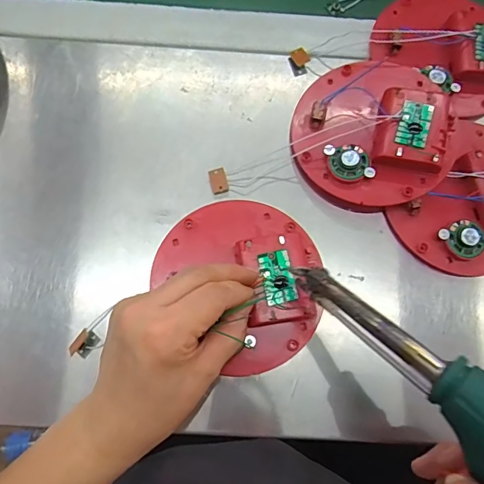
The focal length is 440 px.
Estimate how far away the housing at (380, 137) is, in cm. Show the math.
Endpoints: (289, 133), (456, 133)
True size ~ 12.9 cm
Size in pixels = 456 - 289 = 167 px
Distance = focal length * true size / size in pixels = 440 * 12.9 / 167 = 34.0 cm
